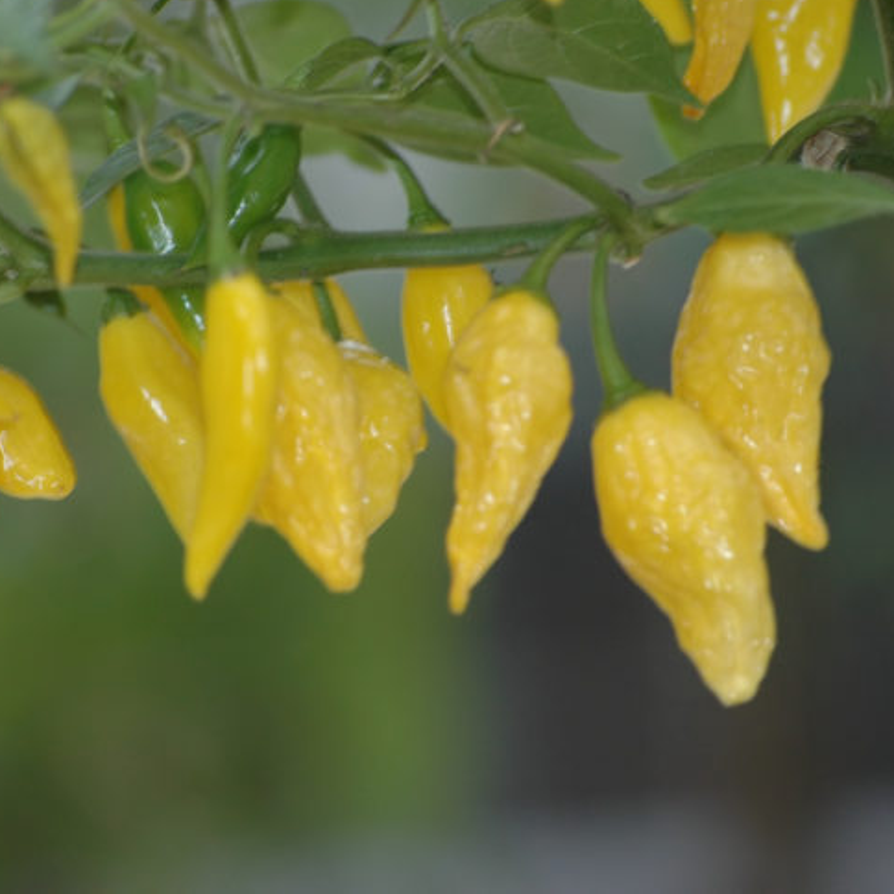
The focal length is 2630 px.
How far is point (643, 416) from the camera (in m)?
0.420
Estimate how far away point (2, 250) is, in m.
0.455
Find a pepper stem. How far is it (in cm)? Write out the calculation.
Pixel: (606, 346)
Endpoints: (599, 241), (617, 407)
Span in the image = √((617 − 599)² + (407 − 241)²) = 167 px
Real span ≈ 2.7 cm
Depth = focal length × real span / span in the image = 2630 × 2.7 / 167 = 42.5 cm
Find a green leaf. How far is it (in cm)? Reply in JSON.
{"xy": [789, 202], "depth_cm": 38.5}
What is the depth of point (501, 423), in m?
0.411
